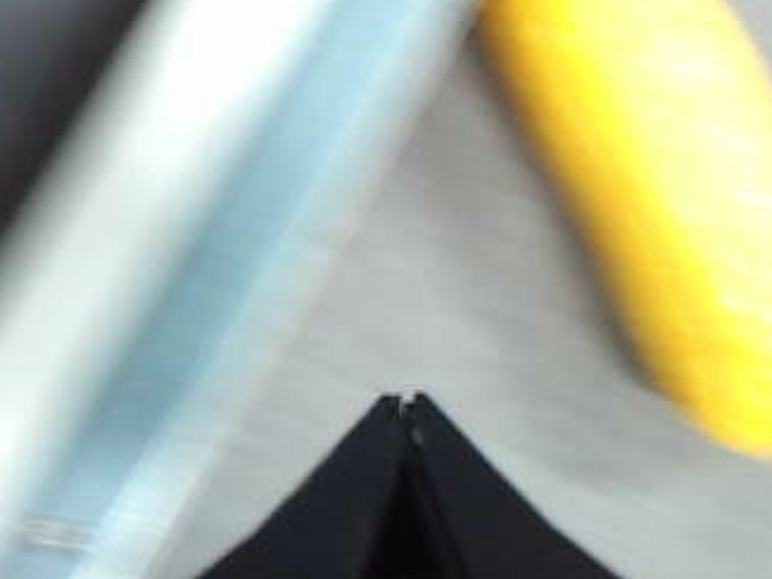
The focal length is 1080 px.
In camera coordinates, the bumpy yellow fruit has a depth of 219 mm.
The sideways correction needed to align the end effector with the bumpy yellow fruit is 71 mm right.
